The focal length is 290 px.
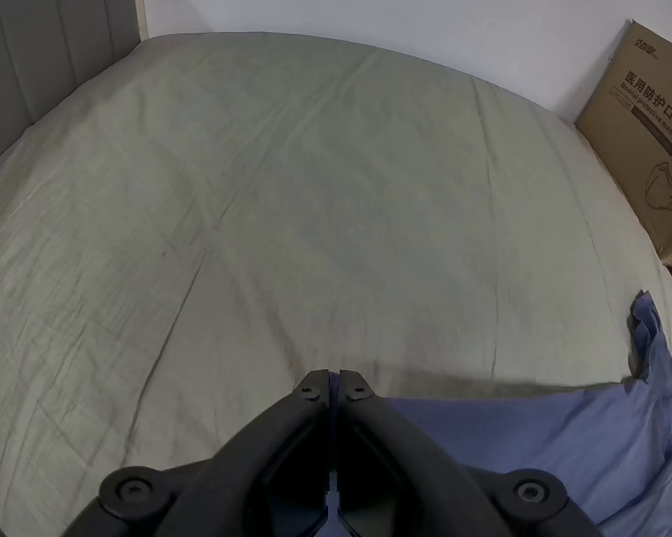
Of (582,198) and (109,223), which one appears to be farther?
(582,198)

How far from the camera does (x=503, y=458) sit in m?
0.174

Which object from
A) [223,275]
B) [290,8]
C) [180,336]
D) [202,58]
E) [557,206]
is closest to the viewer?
[180,336]

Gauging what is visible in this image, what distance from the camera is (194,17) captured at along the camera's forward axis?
0.555 meters

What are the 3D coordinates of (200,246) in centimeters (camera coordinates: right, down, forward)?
(-11.8, -1.8, 23.1)

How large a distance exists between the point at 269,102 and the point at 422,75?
1.314ft

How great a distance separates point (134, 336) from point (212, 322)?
67 mm

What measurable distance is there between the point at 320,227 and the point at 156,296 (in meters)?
0.156

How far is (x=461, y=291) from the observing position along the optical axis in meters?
0.251

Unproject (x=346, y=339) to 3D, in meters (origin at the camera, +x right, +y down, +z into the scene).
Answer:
(0.008, 0.054, 0.213)

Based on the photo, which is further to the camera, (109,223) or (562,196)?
(562,196)

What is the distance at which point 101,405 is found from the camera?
0.493 ft

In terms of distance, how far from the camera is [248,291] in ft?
0.718

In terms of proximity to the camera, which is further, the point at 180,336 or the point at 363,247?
the point at 363,247

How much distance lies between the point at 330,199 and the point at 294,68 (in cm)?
36.5

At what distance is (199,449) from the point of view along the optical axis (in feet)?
0.506

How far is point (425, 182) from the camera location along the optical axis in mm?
323

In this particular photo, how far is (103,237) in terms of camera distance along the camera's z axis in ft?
0.710

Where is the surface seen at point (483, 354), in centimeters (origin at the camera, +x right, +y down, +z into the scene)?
(12.8, 7.6, 22.2)

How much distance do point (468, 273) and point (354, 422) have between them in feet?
0.740

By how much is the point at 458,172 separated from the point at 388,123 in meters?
0.127

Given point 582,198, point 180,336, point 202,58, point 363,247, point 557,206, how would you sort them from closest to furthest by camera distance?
point 180,336, point 363,247, point 557,206, point 582,198, point 202,58

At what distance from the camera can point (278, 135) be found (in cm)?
32.7
